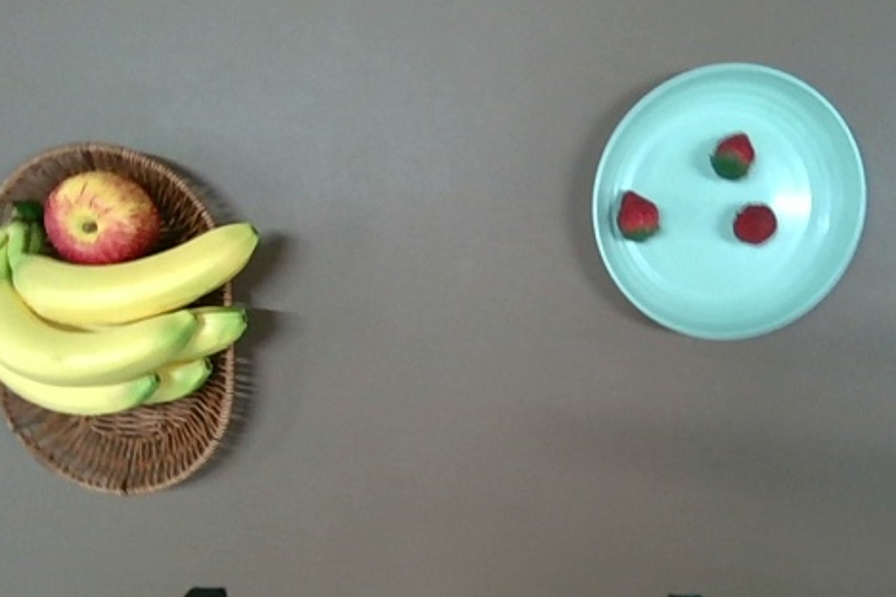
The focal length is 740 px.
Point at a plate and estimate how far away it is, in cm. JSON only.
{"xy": [711, 286], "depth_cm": 57.6}
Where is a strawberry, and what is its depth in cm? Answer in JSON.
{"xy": [732, 157], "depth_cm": 53.2}
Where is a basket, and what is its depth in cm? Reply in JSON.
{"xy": [136, 452], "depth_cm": 62.3}
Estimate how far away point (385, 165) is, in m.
0.578
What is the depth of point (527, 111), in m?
0.564
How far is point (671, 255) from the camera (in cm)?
57.3
